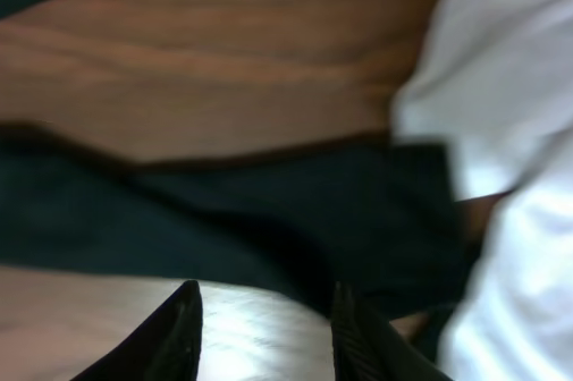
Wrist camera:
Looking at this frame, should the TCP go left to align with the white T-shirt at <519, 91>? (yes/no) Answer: No
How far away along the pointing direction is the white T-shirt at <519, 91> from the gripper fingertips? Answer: 10.9 cm
